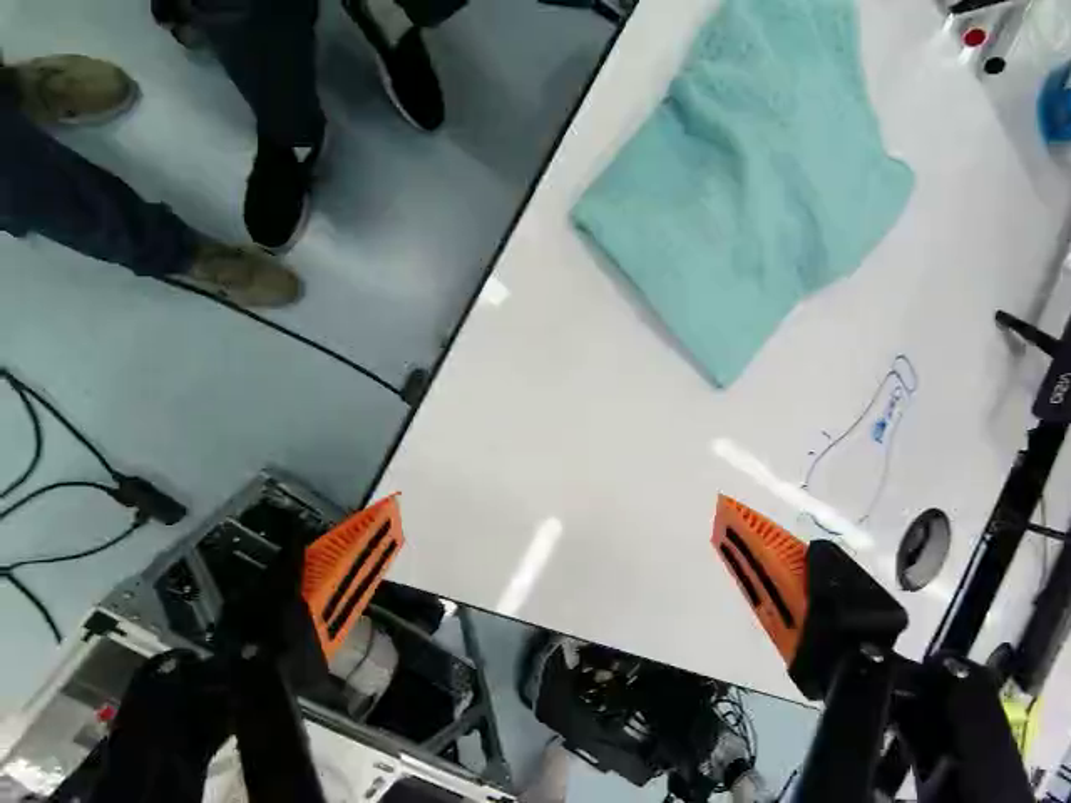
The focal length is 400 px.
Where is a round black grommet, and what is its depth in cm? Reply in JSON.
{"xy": [922, 547], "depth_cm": 39.1}
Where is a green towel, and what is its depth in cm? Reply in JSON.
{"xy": [753, 176], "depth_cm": 23.6}
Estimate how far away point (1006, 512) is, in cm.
45.8
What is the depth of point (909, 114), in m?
0.311
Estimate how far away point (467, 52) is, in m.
0.873
